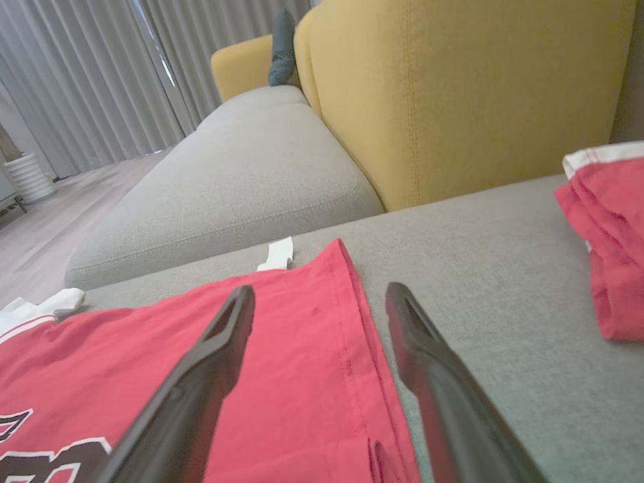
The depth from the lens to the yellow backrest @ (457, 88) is 40.8 cm.
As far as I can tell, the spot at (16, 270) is 155.8 cm from the camera.
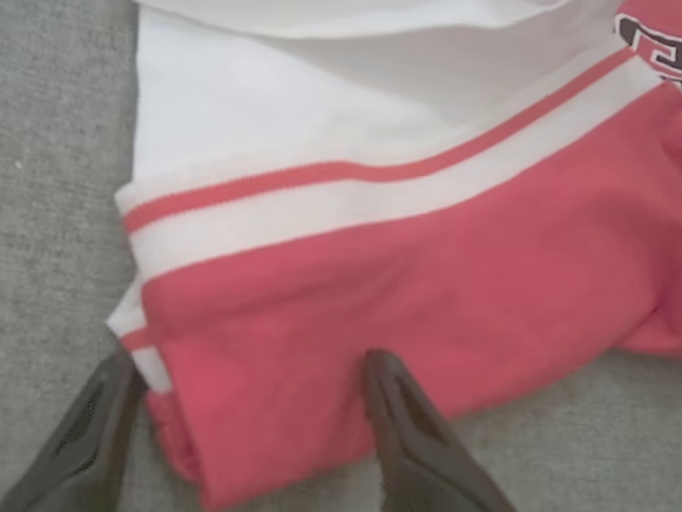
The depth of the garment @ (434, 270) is 12.0 cm.
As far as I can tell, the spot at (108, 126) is 11.2 cm from the camera.
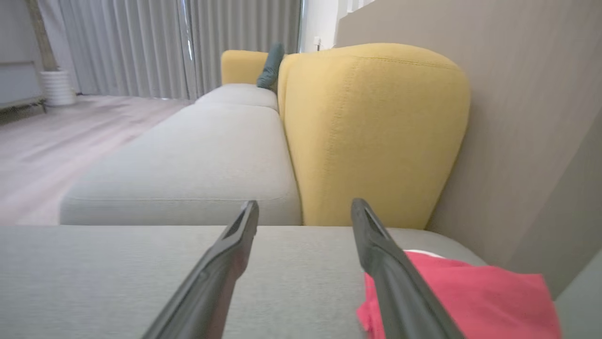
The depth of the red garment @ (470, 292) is 23.6 cm.
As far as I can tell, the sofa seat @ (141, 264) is 30.2 cm from the camera.
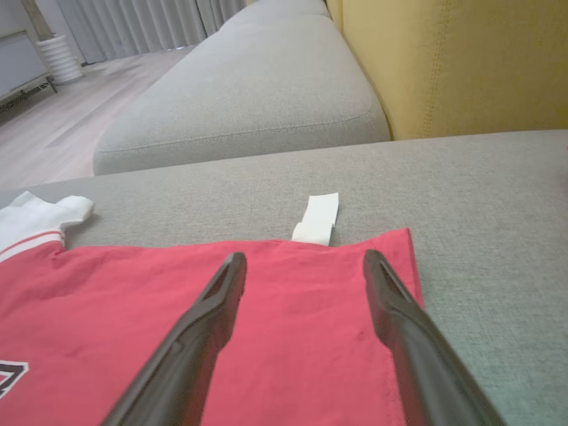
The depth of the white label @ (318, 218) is 22.3 cm.
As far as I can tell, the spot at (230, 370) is 14.1 cm from the camera.
